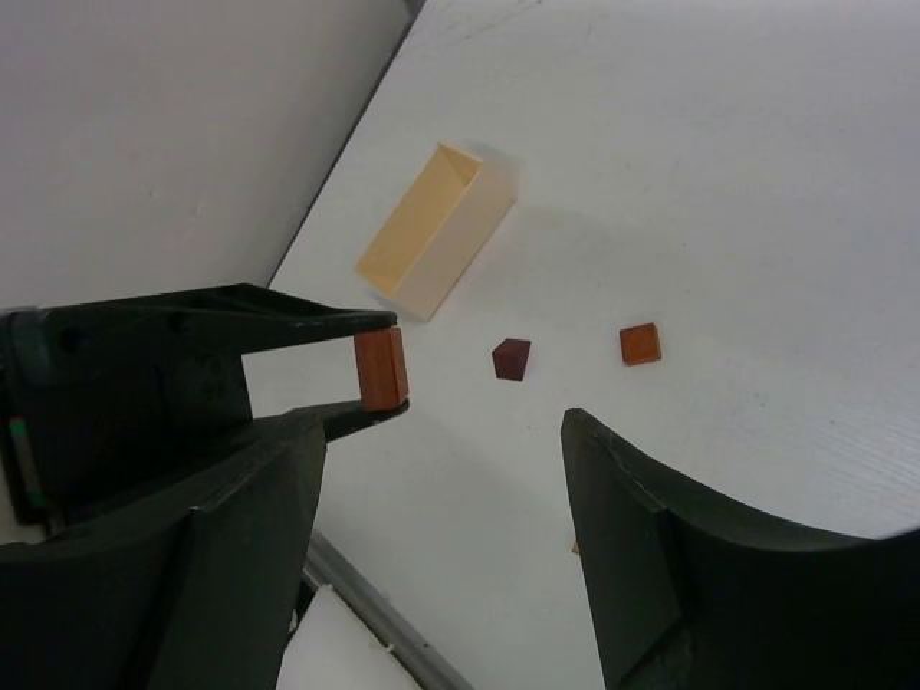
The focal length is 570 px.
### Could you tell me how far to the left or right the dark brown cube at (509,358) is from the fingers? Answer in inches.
The arm's lateral step to align the jaws with the dark brown cube at (509,358) is 2.0 in right.

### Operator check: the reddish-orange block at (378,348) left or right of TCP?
With the gripper as reference, the reddish-orange block at (378,348) sits to the left.

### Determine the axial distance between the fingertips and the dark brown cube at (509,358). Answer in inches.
Projected onto the approach axis, the distance from the fingertips to the dark brown cube at (509,358) comes to 10.1 in.

